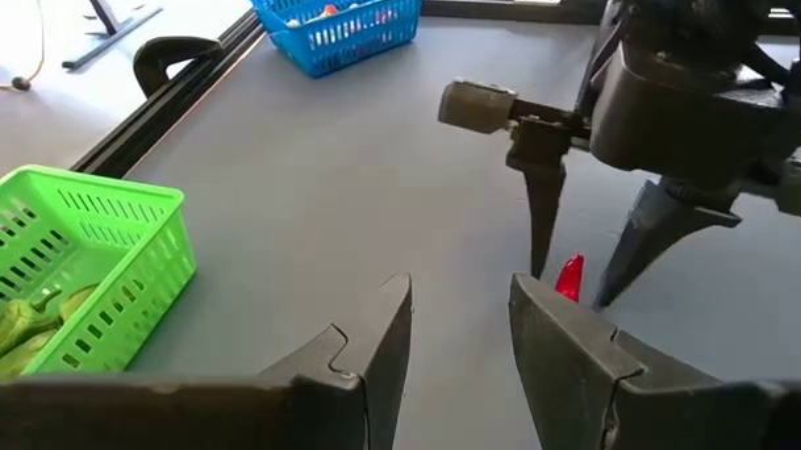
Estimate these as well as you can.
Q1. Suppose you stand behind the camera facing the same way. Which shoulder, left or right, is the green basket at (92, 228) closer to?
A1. left

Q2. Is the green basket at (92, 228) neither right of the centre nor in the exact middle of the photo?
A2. yes

